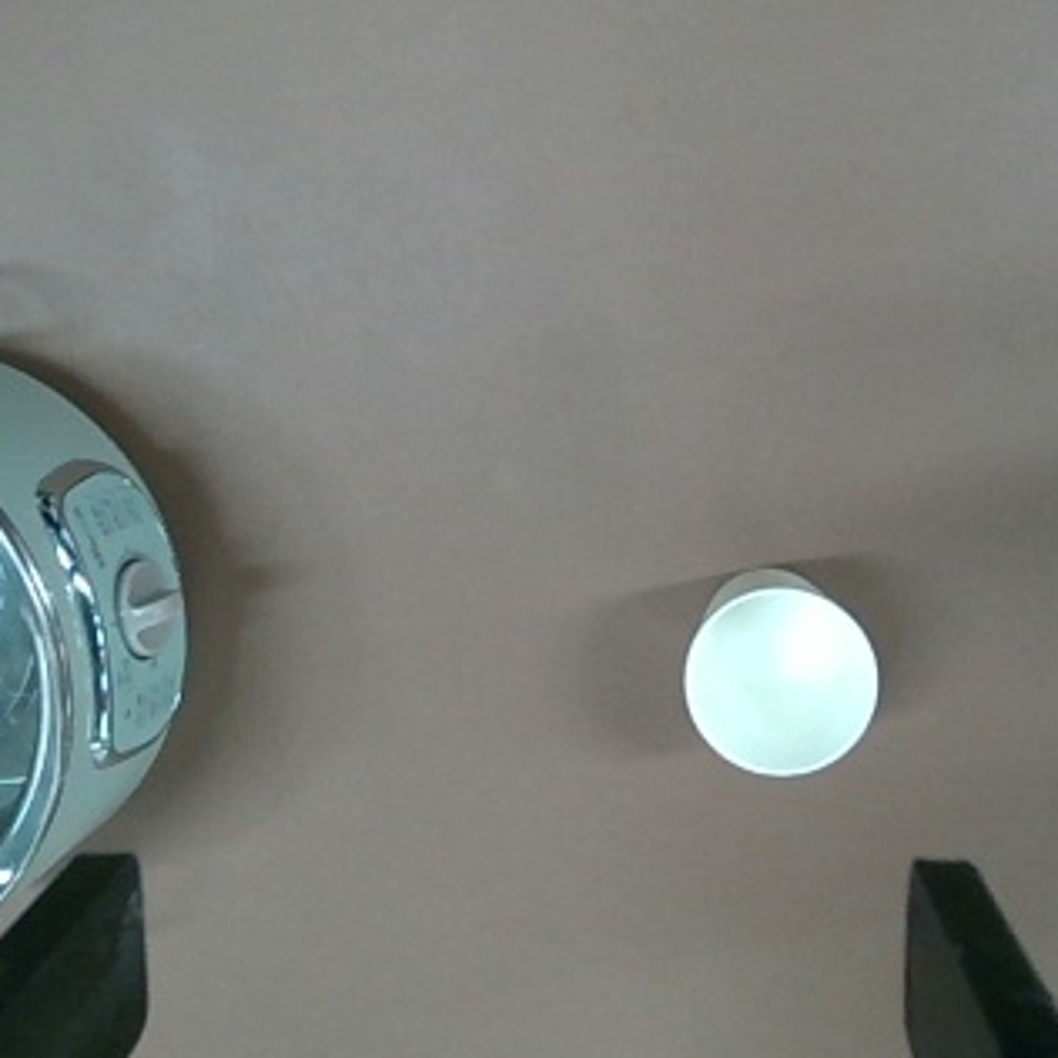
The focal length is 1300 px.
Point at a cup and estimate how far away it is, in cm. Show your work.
Pixel: (778, 661)
Opposite edges: (703, 619), (855, 740)
Apparent size = √((855 - 703)² + (740 - 619)²) = 194 px
Physical size ≈ 7.7 cm
Distance from the camera = focal length · physical size / apparent size = 1300 · 7.7 / 194 = 51.6 cm
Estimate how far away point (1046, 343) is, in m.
0.58
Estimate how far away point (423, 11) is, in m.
0.57
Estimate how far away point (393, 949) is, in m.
0.63
